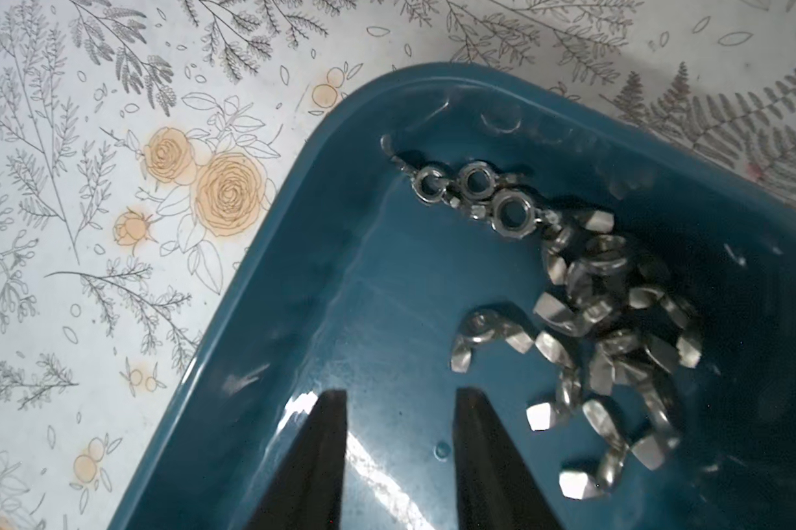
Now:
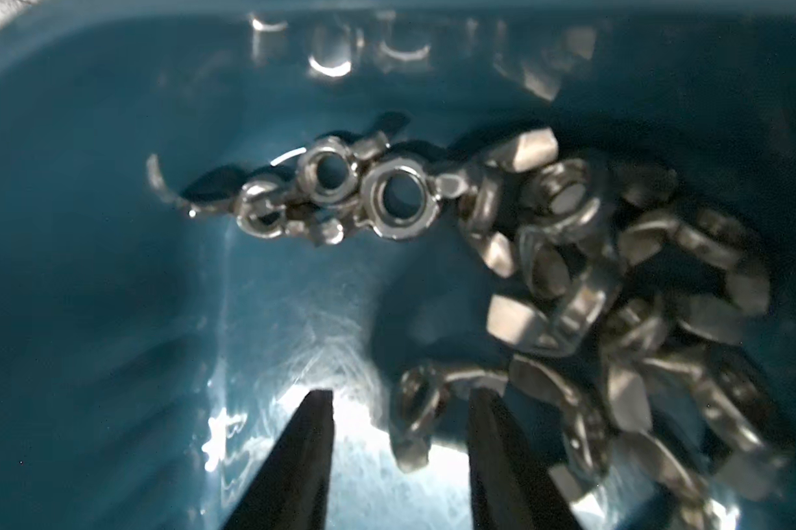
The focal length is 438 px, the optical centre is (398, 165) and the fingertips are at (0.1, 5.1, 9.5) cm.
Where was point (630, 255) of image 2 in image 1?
[631, 302]
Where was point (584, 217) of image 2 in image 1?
[614, 265]
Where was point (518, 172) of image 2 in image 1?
[587, 229]
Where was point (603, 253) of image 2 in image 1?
[618, 289]
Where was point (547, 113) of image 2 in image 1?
[615, 204]
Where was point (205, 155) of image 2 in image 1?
[411, 141]
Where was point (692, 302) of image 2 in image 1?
[654, 339]
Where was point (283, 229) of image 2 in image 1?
[442, 200]
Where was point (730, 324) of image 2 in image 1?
[670, 361]
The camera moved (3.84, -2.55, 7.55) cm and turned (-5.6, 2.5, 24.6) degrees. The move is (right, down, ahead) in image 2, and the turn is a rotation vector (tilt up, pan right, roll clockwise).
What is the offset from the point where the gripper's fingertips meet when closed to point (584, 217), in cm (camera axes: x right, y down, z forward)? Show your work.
In image 1: (614, 265)
Lens distortion: small, but non-square pixels can throw off triangulation
Depth by eye ~ 8.8 cm
Right of the camera = (x - centre x) * depth / focal length = (584 - 398) * 8.8 / 438 = 3.7 cm
Down from the camera = (y - centre y) * depth / focal length = (217 - 165) * 8.8 / 438 = 1.0 cm
Offset = (right, down, depth) - fingertips = (3.7, 1.0, 8.8) - (0.1, 5.1, 9.5) = (3.6, -4.1, -0.7) cm
Between the fingers? no
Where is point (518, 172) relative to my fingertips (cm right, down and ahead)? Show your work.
In image 1: (587, 229)
Lens distortion: small, but non-square pixels can throw off triangulation
Depth by eye ~ 9.6 cm
Right of the camera = (x - centre x) * depth / focal length = (518 - 398) * 9.6 / 438 = 2.6 cm
Down from the camera = (y - centre y) * depth / focal length = (172 - 165) * 9.6 / 438 = 0.2 cm
Offset = (right, down, depth) - fingertips = (2.6, 0.2, 9.6) - (0.1, 5.1, 9.5) = (2.5, -4.9, 0.1) cm
Between the fingers? no
